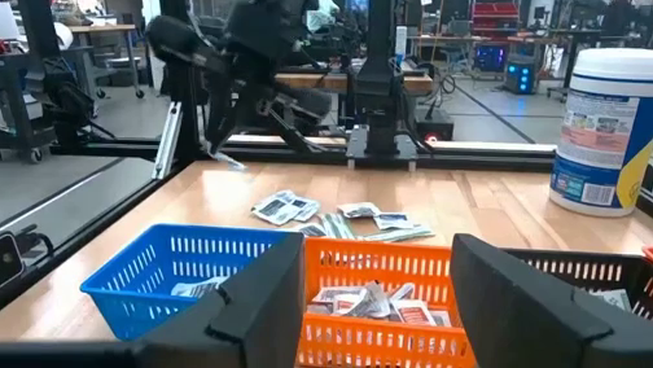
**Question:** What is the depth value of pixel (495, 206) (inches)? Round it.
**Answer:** 23 in

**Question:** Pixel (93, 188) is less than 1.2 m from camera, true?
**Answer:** no

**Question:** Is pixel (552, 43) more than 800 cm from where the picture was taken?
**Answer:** no

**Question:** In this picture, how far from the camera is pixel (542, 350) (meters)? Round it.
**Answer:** 0.07 m

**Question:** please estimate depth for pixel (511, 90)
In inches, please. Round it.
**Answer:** 161 in

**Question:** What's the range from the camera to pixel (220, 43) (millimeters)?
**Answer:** 385 mm

